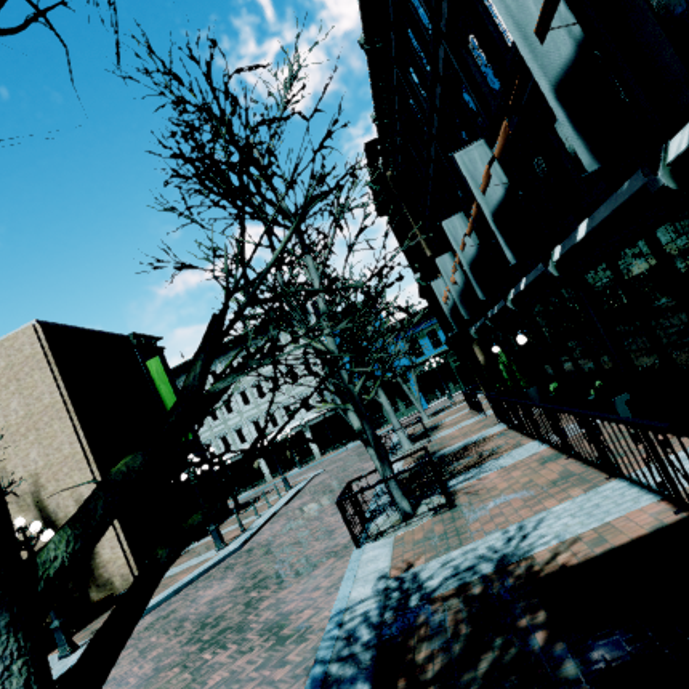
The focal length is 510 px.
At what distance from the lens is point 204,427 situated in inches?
1881

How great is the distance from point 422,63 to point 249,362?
15.1m

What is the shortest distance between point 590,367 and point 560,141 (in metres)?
6.40

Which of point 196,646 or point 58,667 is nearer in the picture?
point 196,646

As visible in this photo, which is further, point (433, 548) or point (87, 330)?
point (87, 330)

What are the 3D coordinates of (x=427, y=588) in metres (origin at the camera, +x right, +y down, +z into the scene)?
(1.07, 3.17, 6.61)

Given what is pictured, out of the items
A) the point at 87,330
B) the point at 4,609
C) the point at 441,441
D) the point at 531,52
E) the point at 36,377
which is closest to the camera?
the point at 4,609

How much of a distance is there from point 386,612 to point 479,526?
7.70ft

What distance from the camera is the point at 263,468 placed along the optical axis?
153 feet

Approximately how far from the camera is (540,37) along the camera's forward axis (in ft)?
20.2

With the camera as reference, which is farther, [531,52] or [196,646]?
[196,646]

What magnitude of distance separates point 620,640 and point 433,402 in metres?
42.1

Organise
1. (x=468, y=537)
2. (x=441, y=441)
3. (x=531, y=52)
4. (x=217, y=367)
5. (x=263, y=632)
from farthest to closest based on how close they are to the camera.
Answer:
(x=217, y=367) → (x=441, y=441) → (x=263, y=632) → (x=468, y=537) → (x=531, y=52)

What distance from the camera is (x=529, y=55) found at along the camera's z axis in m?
6.60

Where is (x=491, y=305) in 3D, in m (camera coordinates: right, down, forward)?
(6.01, -1.59, 20.98)

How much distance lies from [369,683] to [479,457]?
8992 millimetres

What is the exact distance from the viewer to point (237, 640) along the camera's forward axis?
854 centimetres

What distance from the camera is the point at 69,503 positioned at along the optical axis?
21163 millimetres

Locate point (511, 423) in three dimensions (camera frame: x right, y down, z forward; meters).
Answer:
(4.79, 2.28, 14.63)

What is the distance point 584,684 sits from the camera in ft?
12.2

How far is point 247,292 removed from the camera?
2.14 metres

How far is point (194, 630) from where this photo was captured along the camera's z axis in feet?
33.9

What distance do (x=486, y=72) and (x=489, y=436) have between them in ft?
32.7
